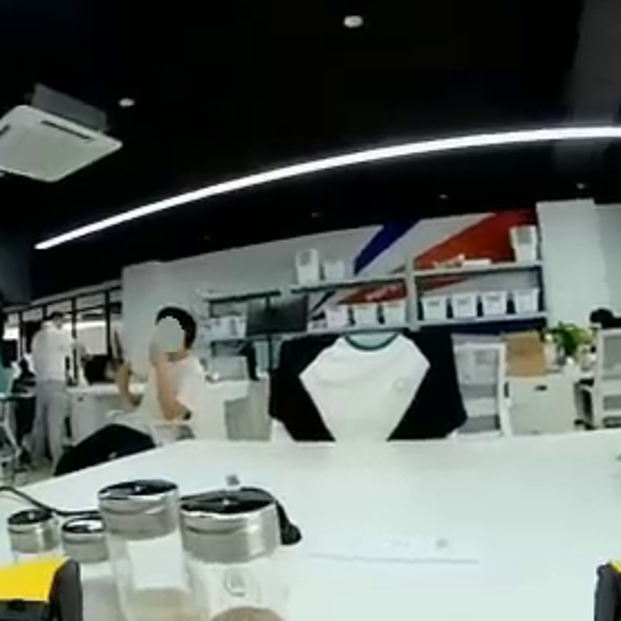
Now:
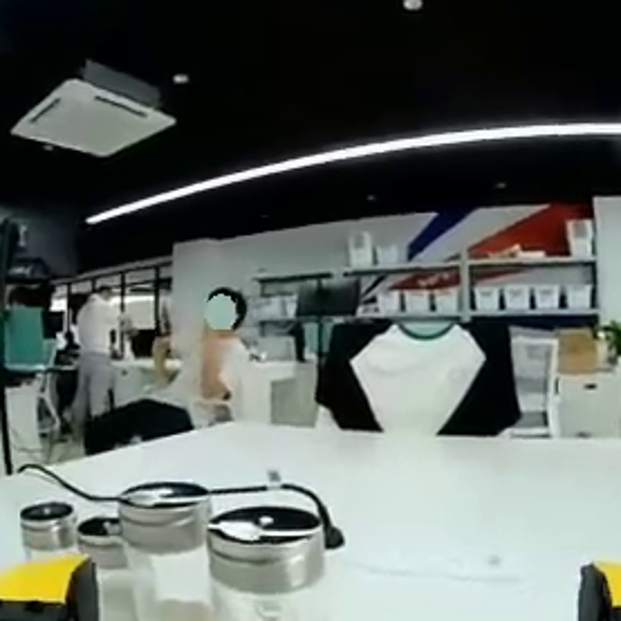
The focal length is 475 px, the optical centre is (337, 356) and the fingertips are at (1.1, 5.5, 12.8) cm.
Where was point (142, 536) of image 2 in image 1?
[120, 524]
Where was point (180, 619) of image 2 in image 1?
[157, 600]
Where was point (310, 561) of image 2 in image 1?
[266, 531]
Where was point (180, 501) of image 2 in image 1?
[151, 495]
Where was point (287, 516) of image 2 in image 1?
[246, 503]
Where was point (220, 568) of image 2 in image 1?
[190, 541]
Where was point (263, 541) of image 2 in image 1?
[224, 513]
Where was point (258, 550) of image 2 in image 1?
[221, 521]
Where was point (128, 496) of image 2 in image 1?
[104, 494]
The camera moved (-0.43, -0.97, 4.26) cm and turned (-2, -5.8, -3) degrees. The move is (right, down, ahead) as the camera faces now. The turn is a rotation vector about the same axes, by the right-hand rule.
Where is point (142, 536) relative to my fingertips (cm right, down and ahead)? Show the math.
Same point in image 1: (120, 524)
Lens distortion: large, but it has little effect on this depth
Corrected for the turn = (120, 524) rotated by (2, 5.8, 3) degrees = (170, 490)
Parallax in y = 490 − 536 = -46 px
Pixels from centre = 490 − 356 = 134 px
Depth = (focal length × move down − pixels from centre × move ahead) ÷ parallax = (475 × (-0.97) − 134 × 4.26) ÷ (-46) = (-460.75 − 570.84) ÷ (-46) = -1031.59 ÷ (-46) = 22.4 cm
Right of the camera ≈ -10.4 cm
Down from the camera ≈ 9.6 cm
From the fingertips = (right, down, depth) − fingertips = (-10.4, 9.6, 22.4) − (1.1, 5.5, 12.8) = (-11.5, 4.1, 9.6) cm
Would closing now pinch that exact spot? no
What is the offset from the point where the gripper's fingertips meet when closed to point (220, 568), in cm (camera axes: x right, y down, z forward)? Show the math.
Same point in image 1: (190, 541)
Lens distortion: large, but it has little effect on this depth
Corrected for the turn = (190, 541) rotated by (2, 5.8, 3) degrees = (234, 511)
Parallax in y = 511 − 568 = -57 px
Pixels from centre = 511 − 356 = 155 px
Depth = (focal length × move down − pixels from centre × move ahead) ÷ parallax = (475 × (-0.97) − 155 × 4.26) ÷ (-57) = (-460.75 − 660.3) ÷ (-57) = -1121.05 ÷ (-57) = 19.7 cm
Right of the camera ≈ -5.3 cm
Down from the camera ≈ 9.7 cm
From the fingertips = (right, down, depth) − fingertips = (-5.3, 9.7, 19.7) − (1.1, 5.5, 12.8) = (-6.4, 4.2, 6.9) cm
Would closing now pinch that exact spot? no
